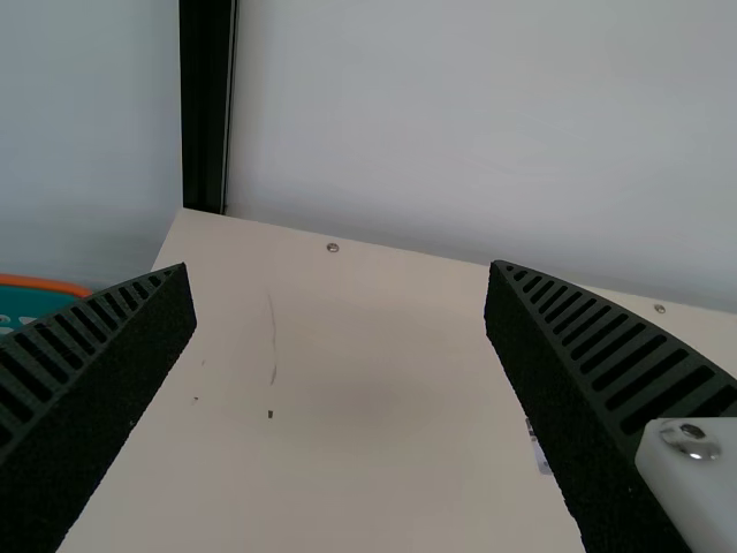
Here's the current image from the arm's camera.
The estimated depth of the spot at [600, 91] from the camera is 454 millimetres.
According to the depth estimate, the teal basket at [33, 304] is 437 millimetres from the camera.
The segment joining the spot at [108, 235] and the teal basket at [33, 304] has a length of 161 millimetres.
